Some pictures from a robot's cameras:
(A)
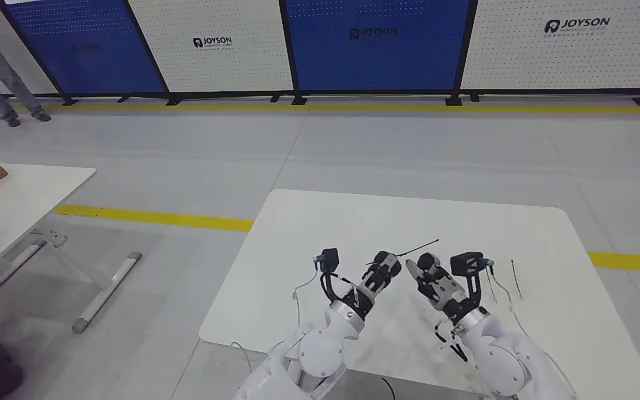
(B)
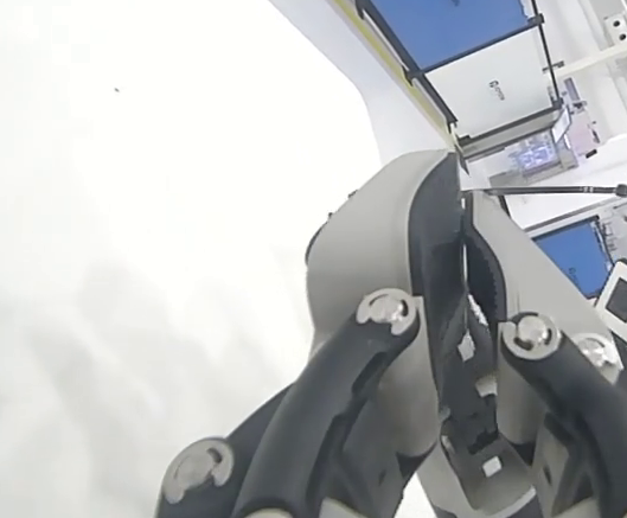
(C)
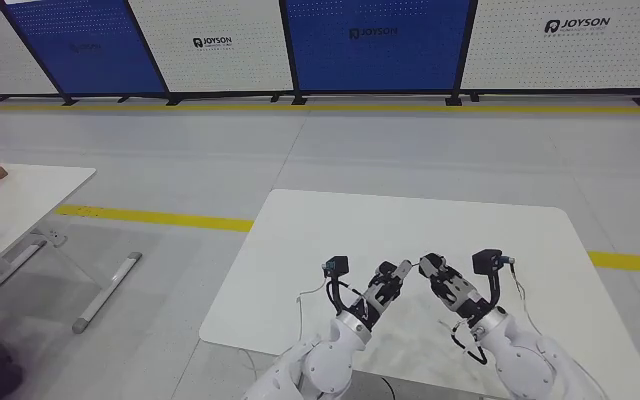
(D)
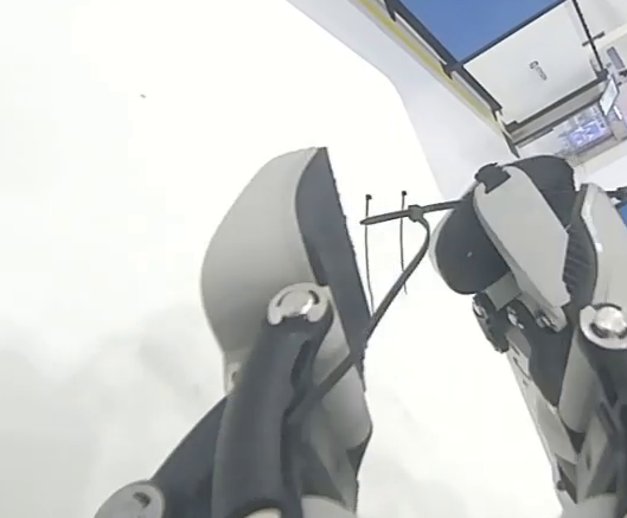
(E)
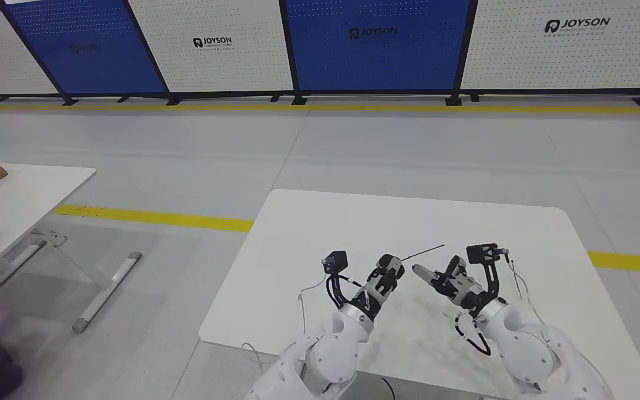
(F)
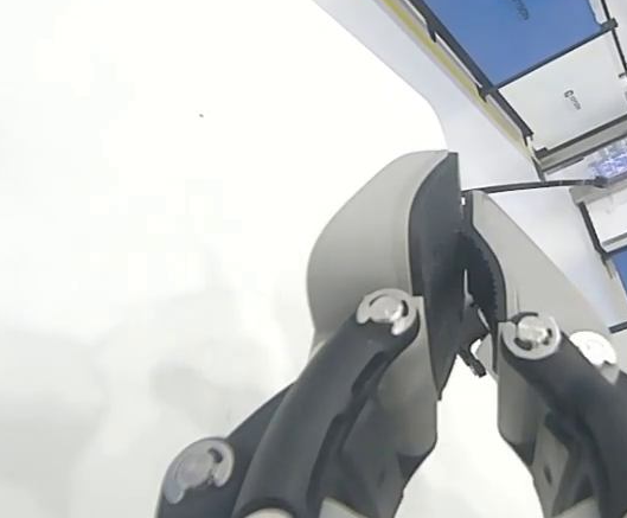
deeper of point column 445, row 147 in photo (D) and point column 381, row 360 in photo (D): point column 445, row 147 in photo (D)
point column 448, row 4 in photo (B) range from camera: 280.0 centimeters
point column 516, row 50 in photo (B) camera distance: 318.9 centimeters
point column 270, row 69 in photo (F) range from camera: 42.5 centimeters
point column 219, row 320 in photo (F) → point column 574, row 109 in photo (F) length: 389.8 centimeters
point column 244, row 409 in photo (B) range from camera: 35.4 centimeters
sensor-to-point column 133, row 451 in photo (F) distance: 25.1 centimeters
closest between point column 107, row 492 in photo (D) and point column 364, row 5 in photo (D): point column 107, row 492 in photo (D)
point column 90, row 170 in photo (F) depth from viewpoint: 28.1 centimeters
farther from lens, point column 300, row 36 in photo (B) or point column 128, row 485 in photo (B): point column 300, row 36 in photo (B)
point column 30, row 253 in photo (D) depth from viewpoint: 26.5 centimeters
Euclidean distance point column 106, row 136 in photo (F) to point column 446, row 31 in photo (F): 296.1 centimeters
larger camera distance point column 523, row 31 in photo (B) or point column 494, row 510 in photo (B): point column 523, row 31 in photo (B)
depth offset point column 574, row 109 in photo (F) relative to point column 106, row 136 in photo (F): 321.4 centimeters
